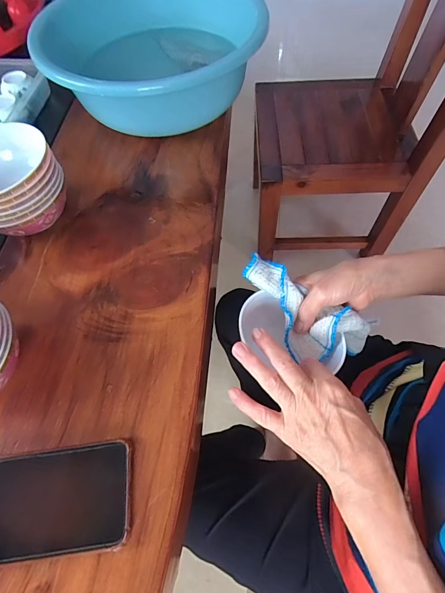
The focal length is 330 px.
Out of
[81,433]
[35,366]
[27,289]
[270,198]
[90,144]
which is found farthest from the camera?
[270,198]

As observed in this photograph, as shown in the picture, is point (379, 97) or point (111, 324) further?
point (379, 97)

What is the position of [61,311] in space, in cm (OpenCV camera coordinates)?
(-17.4, 1.4, 36.8)

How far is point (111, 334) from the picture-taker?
35.3 centimetres

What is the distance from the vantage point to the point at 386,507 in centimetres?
25.5

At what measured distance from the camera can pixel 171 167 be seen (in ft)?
1.494

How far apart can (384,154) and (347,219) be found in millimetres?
334

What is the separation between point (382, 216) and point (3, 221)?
1010 mm

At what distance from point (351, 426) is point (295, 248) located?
2.921ft

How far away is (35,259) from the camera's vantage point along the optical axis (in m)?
0.401

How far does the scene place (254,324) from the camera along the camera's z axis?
395mm

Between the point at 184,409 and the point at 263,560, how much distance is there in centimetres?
27.2

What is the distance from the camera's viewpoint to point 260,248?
1113mm

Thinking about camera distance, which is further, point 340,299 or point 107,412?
point 340,299

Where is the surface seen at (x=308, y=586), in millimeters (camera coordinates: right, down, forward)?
(103, 342, 420)

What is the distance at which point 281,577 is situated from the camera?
430mm

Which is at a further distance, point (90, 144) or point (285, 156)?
point (285, 156)

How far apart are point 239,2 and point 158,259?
0.419m

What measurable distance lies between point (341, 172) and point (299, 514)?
0.732m

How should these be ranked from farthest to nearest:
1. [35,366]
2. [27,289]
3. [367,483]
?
[27,289] > [35,366] > [367,483]

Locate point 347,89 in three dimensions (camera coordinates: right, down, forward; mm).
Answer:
(381, -638, 967)

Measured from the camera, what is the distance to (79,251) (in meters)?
0.402

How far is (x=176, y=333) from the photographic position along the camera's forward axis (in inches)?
13.70
